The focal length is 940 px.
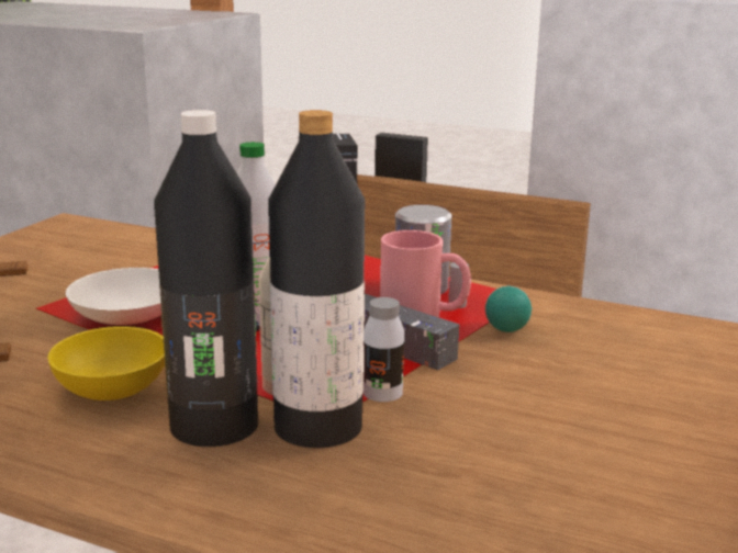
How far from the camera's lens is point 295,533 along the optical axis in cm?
76.9

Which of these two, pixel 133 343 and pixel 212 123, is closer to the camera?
pixel 212 123

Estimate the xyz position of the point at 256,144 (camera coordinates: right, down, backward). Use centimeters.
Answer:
(-13.4, -15.8, -111.9)

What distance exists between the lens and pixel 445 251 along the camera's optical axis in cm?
124.1

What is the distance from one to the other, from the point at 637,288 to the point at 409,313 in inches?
75.02

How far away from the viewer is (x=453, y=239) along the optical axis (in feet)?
8.720

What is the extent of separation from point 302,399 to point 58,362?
294 mm

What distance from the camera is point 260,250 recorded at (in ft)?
3.706

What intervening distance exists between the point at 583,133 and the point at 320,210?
208.8 centimetres

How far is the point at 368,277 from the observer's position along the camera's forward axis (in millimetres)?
1328

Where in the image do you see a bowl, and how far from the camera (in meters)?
(118, 295), 1.228 meters

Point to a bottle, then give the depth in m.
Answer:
[207,291], 0.839 m

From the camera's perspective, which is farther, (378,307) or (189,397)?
(378,307)

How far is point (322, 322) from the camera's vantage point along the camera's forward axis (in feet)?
2.778

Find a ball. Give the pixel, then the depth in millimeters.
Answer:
[507,308], 1124 millimeters

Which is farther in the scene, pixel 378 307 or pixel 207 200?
pixel 378 307

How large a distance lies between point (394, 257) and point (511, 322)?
0.160 meters

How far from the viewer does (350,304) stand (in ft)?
2.807

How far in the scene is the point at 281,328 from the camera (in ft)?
2.830

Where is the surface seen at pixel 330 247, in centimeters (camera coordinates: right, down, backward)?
(-3.4, -2.6, -82.4)
